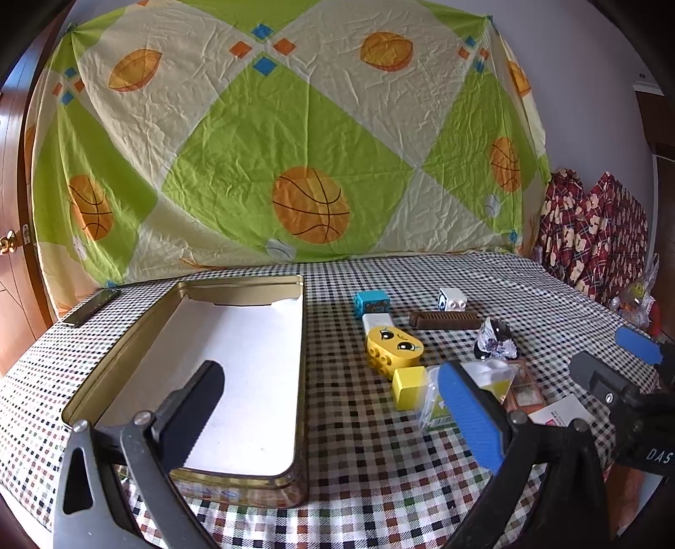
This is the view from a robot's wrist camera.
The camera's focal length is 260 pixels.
From the lens, the spot at (412, 260) is about 22.3 inches away.
From the lens, the spot at (317, 421) is about 7.5 inches away.
From the lens, the spot at (293, 134) is about 16.8 inches away.
